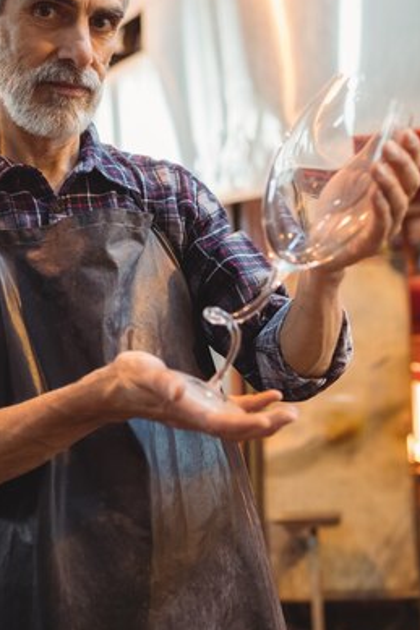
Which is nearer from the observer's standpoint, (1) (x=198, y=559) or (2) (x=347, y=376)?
(1) (x=198, y=559)

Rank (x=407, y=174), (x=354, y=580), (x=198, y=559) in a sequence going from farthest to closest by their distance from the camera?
1. (x=354, y=580)
2. (x=198, y=559)
3. (x=407, y=174)

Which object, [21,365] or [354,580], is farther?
[354,580]

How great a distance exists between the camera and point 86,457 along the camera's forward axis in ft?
4.36

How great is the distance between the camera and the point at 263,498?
4.26 m

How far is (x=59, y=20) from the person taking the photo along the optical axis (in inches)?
54.6

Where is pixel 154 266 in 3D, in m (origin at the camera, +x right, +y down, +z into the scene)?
(-0.09, -0.08, 1.45)

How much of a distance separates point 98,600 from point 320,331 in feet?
1.63

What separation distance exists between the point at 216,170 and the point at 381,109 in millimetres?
2648

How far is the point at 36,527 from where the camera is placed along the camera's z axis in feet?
4.29

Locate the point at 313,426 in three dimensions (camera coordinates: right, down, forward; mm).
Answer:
(484, 522, 4268)

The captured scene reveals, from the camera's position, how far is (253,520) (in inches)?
57.6

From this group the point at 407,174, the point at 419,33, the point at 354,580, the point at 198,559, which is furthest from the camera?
the point at 354,580

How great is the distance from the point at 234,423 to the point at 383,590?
3.51 metres

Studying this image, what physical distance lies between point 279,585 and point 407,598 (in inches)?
27.0

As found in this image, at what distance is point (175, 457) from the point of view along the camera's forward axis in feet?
4.52

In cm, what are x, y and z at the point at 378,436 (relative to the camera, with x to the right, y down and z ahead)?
(79, 57, 427)

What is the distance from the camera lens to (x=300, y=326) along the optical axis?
1320 mm

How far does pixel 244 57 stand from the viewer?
3740 millimetres

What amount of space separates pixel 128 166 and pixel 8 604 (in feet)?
2.40

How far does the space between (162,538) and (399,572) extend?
3145 millimetres

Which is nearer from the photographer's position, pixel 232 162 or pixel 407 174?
pixel 407 174

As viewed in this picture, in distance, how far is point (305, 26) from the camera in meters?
3.63
